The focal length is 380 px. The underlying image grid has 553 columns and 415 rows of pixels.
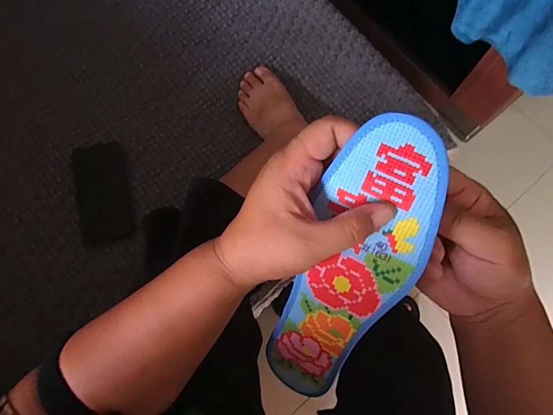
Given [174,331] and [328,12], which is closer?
[174,331]

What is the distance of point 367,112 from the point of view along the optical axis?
26.62 inches

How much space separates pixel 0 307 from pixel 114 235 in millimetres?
194

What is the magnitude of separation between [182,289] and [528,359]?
237 millimetres

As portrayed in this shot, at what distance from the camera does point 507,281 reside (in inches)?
9.48

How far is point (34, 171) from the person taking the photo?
61.2 cm

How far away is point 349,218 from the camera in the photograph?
0.711ft

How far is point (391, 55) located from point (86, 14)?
2.726 ft

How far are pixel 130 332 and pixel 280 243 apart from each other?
0.122 meters

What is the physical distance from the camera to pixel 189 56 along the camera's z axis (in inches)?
27.48

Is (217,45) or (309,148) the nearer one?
(309,148)

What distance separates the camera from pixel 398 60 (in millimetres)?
1141

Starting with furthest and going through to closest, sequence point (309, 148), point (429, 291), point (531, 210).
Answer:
point (531, 210)
point (429, 291)
point (309, 148)

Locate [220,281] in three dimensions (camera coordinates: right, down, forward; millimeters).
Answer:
(-37, 49, 253)

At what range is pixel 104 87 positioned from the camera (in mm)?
666

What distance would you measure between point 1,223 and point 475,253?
65.7 centimetres

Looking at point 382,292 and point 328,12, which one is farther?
point 328,12

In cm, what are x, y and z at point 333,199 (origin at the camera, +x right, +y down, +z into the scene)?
(3.6, -0.5, 24.0)

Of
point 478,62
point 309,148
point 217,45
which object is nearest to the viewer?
point 309,148

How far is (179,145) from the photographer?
64.3 centimetres

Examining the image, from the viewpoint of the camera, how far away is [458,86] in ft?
3.349

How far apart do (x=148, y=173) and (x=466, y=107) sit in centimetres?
85.0

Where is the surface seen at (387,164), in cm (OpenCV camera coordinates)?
(6.4, -2.5, 22.1)
